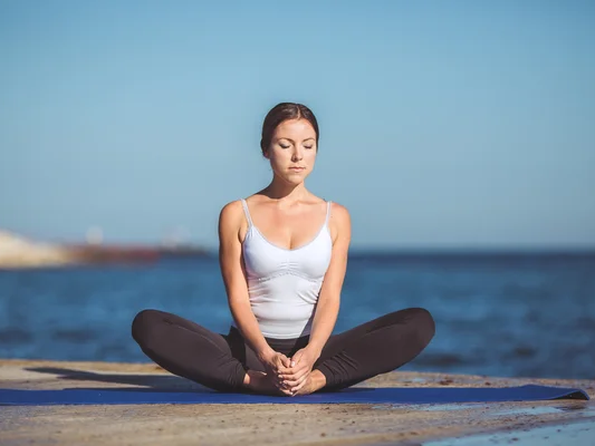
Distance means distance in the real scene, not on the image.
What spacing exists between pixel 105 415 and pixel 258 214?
3.60 feet

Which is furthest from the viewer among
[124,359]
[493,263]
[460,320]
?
[493,263]

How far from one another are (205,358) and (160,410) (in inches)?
15.5

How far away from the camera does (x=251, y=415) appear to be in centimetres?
338

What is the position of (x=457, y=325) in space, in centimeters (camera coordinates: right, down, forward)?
(288, 185, 1617)

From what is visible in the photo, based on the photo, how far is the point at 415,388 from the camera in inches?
167

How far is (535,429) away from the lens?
3131 millimetres

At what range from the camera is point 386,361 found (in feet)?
12.9

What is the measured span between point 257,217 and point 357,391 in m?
0.92

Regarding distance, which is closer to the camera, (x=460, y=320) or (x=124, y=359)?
(x=124, y=359)

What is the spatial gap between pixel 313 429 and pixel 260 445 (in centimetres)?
31

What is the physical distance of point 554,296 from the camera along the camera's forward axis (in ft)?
83.4

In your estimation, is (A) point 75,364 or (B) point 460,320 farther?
(B) point 460,320

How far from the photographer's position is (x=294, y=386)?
12.3 ft

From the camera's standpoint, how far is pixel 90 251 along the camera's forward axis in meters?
77.7

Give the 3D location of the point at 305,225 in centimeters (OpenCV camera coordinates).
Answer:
(3, 1, 396)

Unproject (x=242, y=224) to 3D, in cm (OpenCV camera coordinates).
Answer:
(-24, 1, 393)

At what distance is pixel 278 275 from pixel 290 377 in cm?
45

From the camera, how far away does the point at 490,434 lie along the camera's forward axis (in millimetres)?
3032

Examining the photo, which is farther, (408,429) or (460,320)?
(460,320)

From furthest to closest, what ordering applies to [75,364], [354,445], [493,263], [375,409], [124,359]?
[493,263] > [124,359] > [75,364] > [375,409] > [354,445]

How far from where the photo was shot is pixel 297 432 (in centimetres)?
300

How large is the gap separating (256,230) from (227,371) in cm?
62
